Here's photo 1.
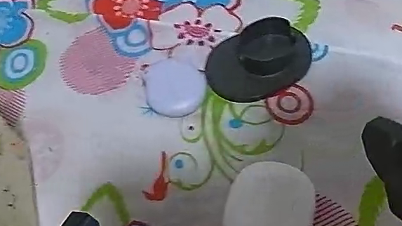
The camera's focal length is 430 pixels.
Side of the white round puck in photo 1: right.
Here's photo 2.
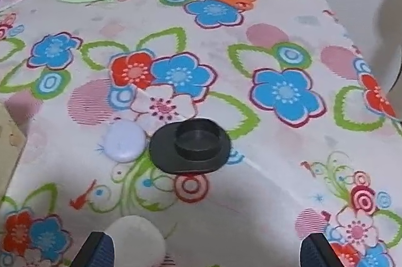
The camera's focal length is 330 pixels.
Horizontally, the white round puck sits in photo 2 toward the left.
